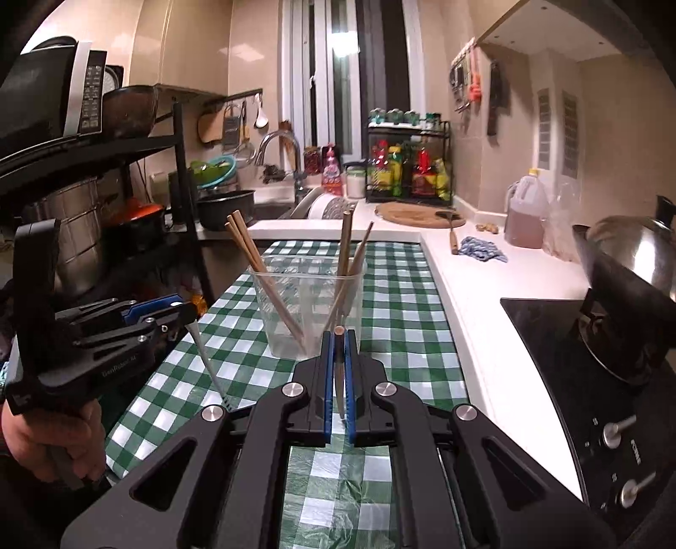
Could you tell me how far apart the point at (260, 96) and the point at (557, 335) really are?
61.5 in

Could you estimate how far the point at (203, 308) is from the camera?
39.1 in

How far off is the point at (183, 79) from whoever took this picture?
29.8 in

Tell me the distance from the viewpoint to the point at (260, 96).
44.0 in

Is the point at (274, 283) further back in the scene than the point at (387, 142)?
No

